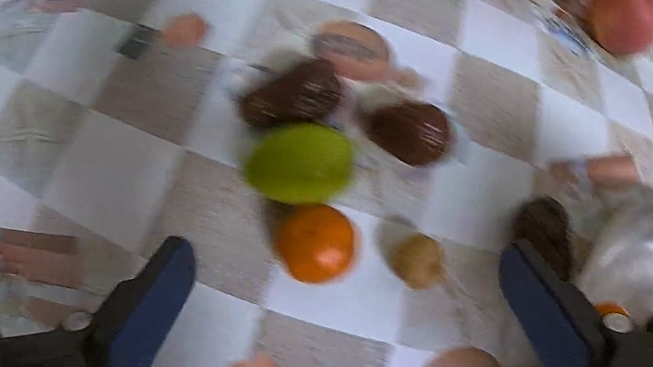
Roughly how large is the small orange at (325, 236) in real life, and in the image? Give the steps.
Real size ≈ 3.4 cm
Endpoints: (284, 264), (349, 221)
Size in the image = √((349 − 284)² + (264 − 221)²) = 78 px
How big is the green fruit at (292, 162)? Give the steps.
Real size ≈ 4.7 cm
Endpoints: (250, 156), (352, 171)
Size in the image = √((352 − 250)² + (171 − 156)²) = 103 px
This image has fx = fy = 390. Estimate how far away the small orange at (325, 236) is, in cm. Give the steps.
Depth = focal length × real size / size in the image = 390 × 3.4 / 78 = 17.0 cm
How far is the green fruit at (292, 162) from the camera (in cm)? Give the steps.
Depth = focal length × real size / size in the image = 390 × 4.7 / 103 = 17.8 cm
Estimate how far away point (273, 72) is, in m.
0.220
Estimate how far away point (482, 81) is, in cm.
24.2
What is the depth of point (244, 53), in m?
0.222
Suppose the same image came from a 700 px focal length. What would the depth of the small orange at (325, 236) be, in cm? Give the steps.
Depth = focal length × real size / size in the image = 700 × 3.4 / 78 = 30.5 cm
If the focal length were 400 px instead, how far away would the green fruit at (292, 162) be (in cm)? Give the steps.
Depth = focal length × real size / size in the image = 400 × 4.7 / 103 = 18.3 cm
